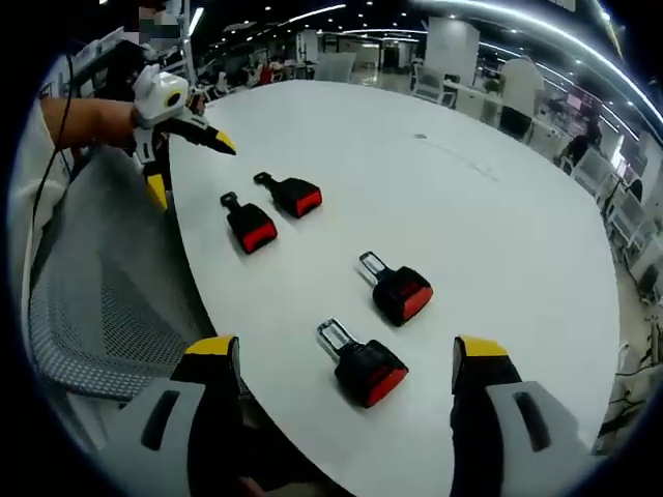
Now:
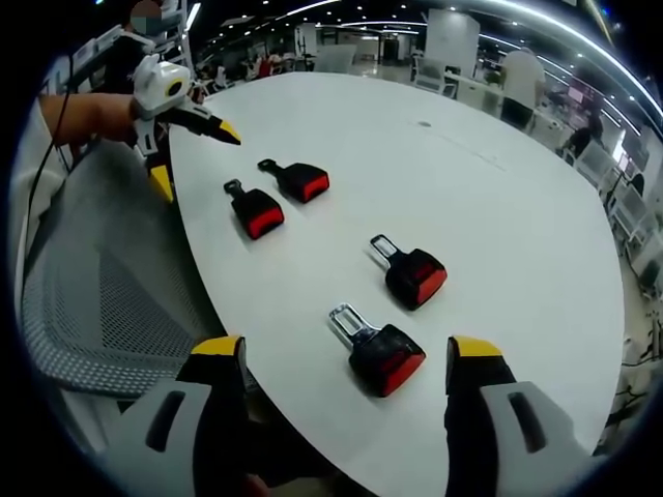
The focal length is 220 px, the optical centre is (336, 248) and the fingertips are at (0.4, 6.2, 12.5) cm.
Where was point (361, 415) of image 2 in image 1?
[346, 424]
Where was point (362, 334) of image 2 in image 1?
[347, 348]
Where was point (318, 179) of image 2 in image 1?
[311, 195]
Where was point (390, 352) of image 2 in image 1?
[374, 366]
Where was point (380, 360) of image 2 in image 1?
[365, 373]
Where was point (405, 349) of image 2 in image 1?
[388, 364]
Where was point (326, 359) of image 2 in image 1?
[315, 371]
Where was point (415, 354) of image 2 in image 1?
[398, 369]
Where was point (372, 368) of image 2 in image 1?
[357, 380]
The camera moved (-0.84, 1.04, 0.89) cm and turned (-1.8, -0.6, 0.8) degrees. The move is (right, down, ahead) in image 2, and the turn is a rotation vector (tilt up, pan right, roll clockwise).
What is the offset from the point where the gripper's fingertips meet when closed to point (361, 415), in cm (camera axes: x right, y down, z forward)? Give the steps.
In image 1: (346, 424)
Lens distortion: too large to triangulate
Depth by eye ≈ 14.4 cm
Right of the camera ≈ 2.0 cm
Down from the camera ≈ 14.0 cm
Offset = (right, down, depth) − fingertips = (2.0, 14.0, 14.4) − (0.4, 6.2, 12.5) = (1.6, 7.8, 1.9) cm
Is that point where the fingertips would close? no
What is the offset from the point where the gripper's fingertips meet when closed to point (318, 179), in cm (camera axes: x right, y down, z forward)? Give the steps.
In image 1: (311, 195)
Lens distortion: small
Corrected for the turn = (311, 195) rotated by (1.8, 0.6, -0.8) degrees = (312, 188)
Shift in y = 188 − 179 = 9 px, too small to triangulate
Depth by eye ≈ 29.9 cm
Right of the camera ≈ -2.5 cm
Down from the camera ≈ -9.8 cm
Offset = (right, down, depth) − fingertips = (-2.5, -9.8, 29.9) − (0.4, 6.2, 12.5) = (-2.9, -16.0, 17.4) cm
Is that point where the fingertips would close? no
